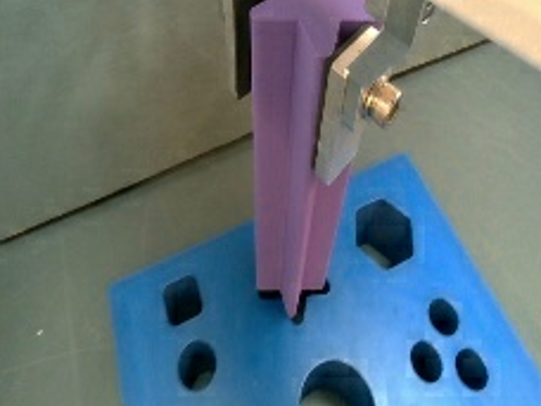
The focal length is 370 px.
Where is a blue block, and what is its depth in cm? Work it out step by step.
Pixel: (442, 392)
Opposite edges: (115, 324), (506, 324)
Size in the image = 506 - 115 = 391 px
True size: about 24.2 cm
Depth = focal length * true size / size in the image = 370 * 24.2 / 391 = 22.9 cm
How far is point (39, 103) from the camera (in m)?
0.30
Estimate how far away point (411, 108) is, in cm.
38.4
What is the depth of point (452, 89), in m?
0.40
